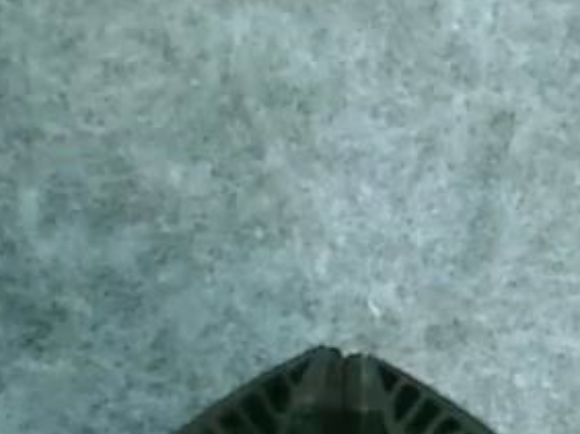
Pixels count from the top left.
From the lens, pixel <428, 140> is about 138 mm away.
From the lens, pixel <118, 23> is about 140 mm away.
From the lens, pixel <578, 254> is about 137 mm away.
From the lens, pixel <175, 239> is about 137 mm away.
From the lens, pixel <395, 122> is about 139 mm away.
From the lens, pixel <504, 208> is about 138 mm away.
